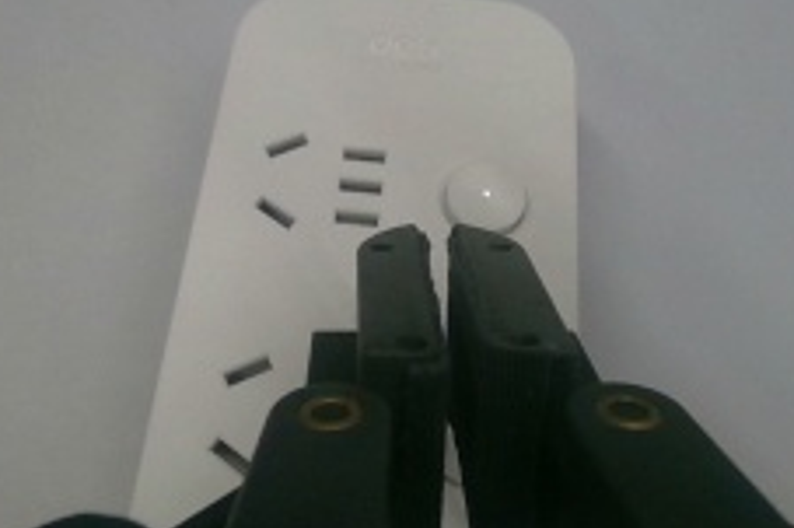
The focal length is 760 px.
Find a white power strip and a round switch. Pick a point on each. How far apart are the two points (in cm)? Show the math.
White power strip: pixel (397, 124), depth ≈ 14.2 cm
Round switch: pixel (484, 197), depth ≈ 13.4 cm
Gap in the image plane ≈ 2.1 cm
Depth gap = 14.2 - 13.4 = 0.8 cm
Distance = sqrt(gap in the image plane^2 + depth gap^2) = sqrt(2.1^2 + 0.8^2) = 2.2 cm
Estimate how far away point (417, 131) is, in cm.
14.1
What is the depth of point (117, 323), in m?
0.158
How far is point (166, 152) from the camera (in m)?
0.175
